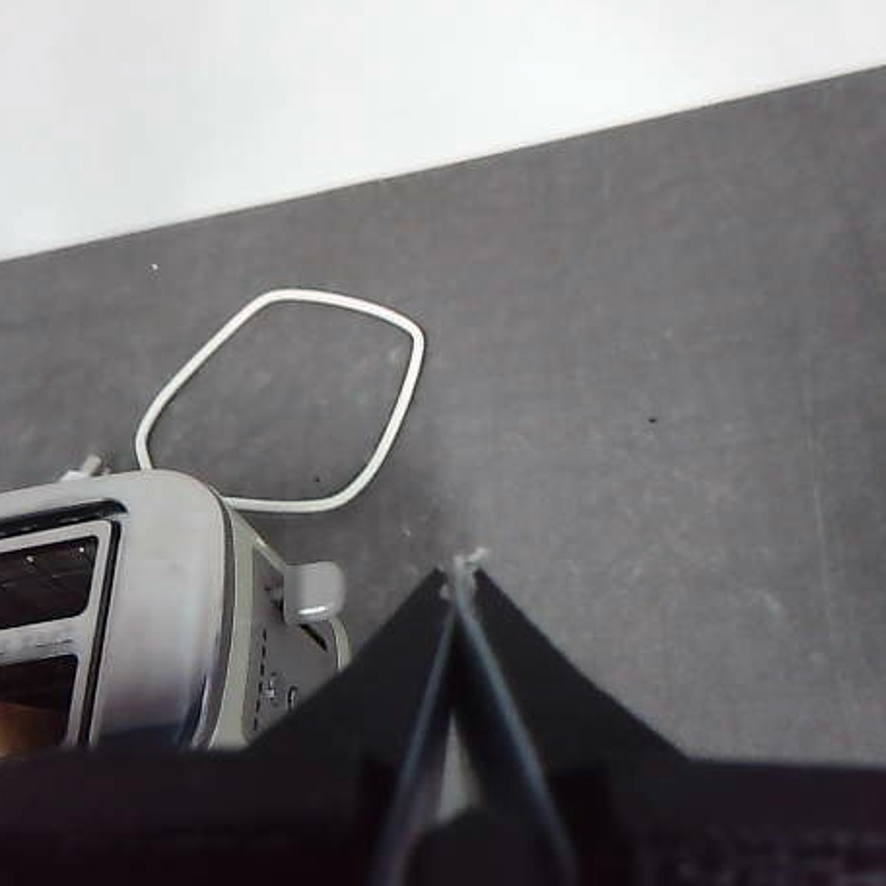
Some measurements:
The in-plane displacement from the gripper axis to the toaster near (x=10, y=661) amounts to 180 millimeters to the left and 142 millimeters down.
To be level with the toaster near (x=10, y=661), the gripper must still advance 172 millimeters.
